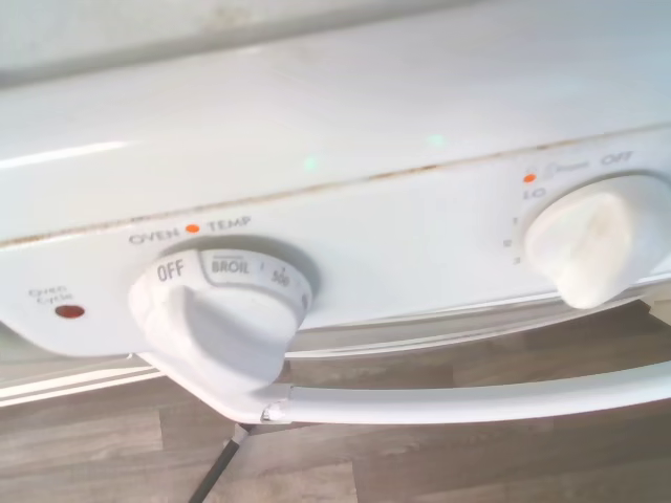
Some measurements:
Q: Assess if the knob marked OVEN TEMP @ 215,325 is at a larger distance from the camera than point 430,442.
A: no
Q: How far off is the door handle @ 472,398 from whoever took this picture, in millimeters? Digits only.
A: 300
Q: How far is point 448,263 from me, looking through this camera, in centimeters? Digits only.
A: 23.0
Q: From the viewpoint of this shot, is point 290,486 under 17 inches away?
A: no
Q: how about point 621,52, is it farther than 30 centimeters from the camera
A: no
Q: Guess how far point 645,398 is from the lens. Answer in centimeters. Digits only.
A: 29.8
